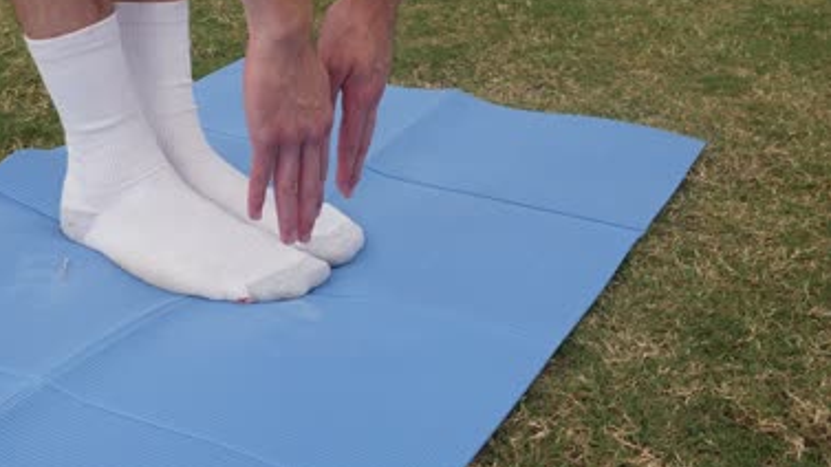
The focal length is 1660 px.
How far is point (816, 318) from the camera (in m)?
1.420
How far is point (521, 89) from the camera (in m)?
1.957
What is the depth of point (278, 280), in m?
1.470
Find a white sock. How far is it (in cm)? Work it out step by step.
Position in the image: (148, 186)
Edges: (27, 40), (247, 300)
Size in pixels = √((247 − 27)² + (300 − 40)²) = 341 px
Physical size ≈ 31.0 cm
Depth = focal length × physical size / size in pixels = 1660 × 31.0 / 341 = 150.9 cm
